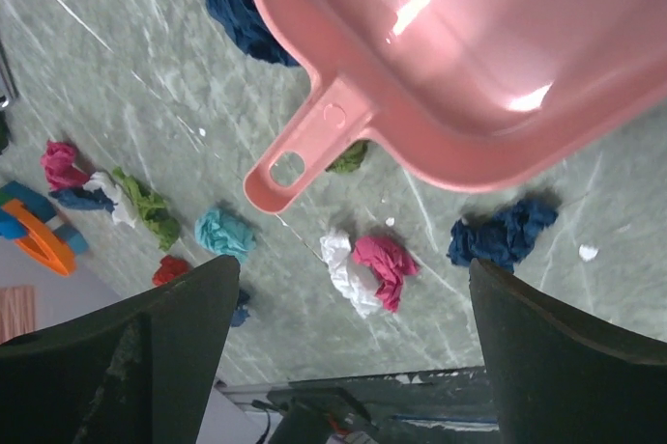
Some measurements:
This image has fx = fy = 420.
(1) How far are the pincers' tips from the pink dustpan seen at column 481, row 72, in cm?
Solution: Roughly 9cm.
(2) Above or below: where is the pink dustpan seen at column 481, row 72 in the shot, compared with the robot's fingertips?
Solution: Above.
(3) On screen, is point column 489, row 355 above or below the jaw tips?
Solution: Below.
